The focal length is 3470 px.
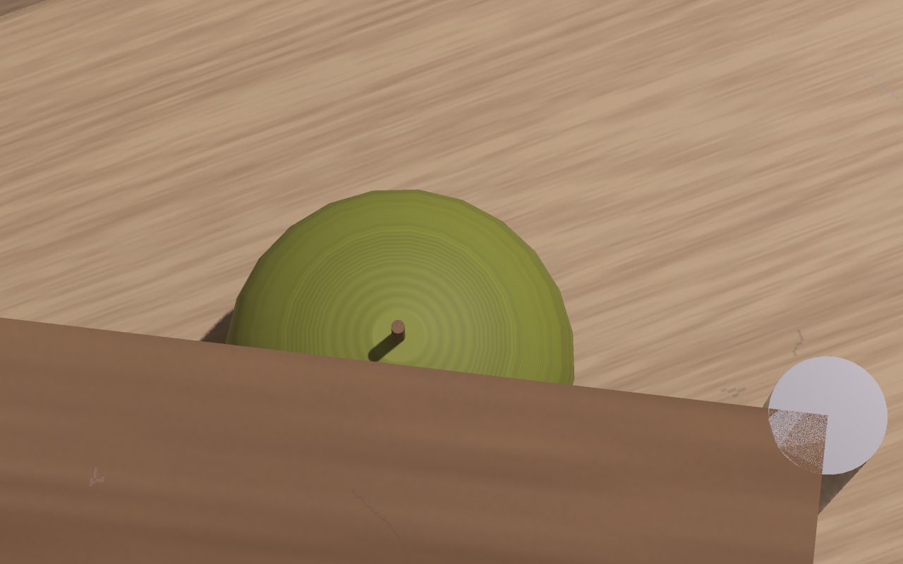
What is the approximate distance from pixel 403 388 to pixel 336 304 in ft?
0.851

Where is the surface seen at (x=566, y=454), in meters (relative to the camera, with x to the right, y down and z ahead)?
(0.013, 0.019, 0.383)

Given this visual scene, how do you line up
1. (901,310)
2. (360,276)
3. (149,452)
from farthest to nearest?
(901,310) > (360,276) > (149,452)

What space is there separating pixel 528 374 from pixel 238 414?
0.268 m

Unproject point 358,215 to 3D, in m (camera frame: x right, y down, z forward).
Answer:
(-0.018, -0.013, 0.655)

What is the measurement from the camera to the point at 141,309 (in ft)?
2.309

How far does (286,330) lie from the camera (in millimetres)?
646

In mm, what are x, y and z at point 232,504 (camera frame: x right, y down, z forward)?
(-24, 24, 381)

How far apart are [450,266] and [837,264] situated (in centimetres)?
10.0

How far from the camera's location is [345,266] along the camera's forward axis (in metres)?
0.646

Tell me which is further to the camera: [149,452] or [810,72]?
[810,72]

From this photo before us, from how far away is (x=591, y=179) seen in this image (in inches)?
27.92

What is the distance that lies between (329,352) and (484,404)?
259mm

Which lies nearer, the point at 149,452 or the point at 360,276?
the point at 149,452

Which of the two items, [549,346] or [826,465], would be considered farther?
[549,346]

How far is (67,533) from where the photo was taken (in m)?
0.381

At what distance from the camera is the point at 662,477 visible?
38.2 cm

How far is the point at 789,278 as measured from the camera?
27.78 inches

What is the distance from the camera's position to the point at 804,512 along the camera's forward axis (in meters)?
0.381

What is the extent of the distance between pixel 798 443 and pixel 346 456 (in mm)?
50

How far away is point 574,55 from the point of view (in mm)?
714

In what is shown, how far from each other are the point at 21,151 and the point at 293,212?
57mm

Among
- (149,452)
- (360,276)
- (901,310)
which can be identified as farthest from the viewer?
(901,310)
